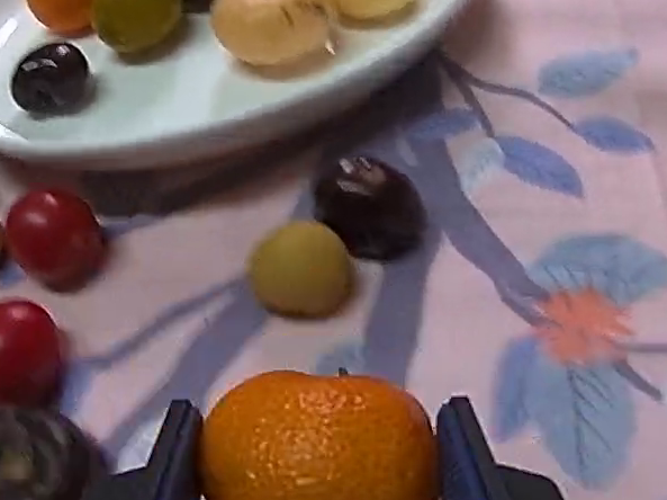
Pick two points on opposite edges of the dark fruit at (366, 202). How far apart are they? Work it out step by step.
Physical size ≈ 3.3 cm
Edge pixels: (332, 169), (413, 248)
Size in pixels = √((413 − 332)² + (248 − 169)²) = 113 px
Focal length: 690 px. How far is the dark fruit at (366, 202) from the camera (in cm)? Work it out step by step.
Depth = focal length × physical size ÷ size in pixels = 690 × 3.3 ÷ 113 = 20.2 cm
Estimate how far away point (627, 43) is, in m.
0.243
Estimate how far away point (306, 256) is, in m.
0.186
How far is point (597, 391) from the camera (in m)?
0.162
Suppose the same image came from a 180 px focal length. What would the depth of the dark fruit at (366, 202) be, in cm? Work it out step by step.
Depth = focal length × physical size ÷ size in pixels = 180 × 3.3 ÷ 113 = 5.3 cm
